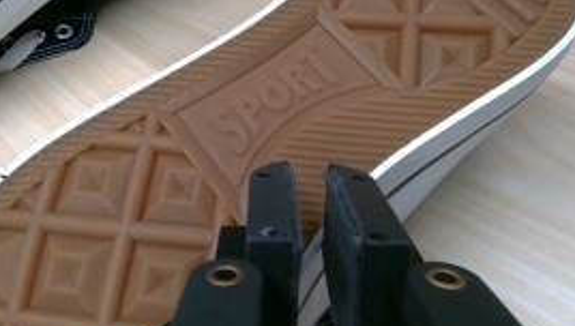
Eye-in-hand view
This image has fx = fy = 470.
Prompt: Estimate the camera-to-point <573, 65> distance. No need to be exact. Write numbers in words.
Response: twenty-one centimetres

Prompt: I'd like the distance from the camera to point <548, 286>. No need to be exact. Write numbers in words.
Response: sixteen centimetres

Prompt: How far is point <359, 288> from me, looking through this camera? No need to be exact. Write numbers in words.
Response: seven centimetres

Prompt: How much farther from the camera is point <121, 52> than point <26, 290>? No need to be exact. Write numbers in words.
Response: sixteen centimetres

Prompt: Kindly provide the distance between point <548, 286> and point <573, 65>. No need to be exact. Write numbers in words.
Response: eleven centimetres

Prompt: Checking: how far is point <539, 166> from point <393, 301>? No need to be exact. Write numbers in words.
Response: fourteen centimetres

